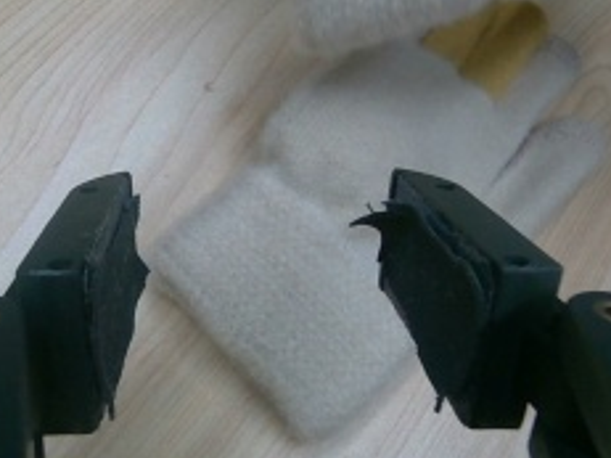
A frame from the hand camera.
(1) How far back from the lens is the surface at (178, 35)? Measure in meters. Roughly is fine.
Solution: 0.22 m
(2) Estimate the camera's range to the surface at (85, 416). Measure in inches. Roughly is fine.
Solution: 3 in
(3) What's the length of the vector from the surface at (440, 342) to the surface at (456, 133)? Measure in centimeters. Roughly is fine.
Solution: 14 cm
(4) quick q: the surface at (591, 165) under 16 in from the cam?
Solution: Yep
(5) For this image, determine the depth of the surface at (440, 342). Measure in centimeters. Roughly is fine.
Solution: 9 cm
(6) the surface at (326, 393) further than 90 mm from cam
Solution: Yep
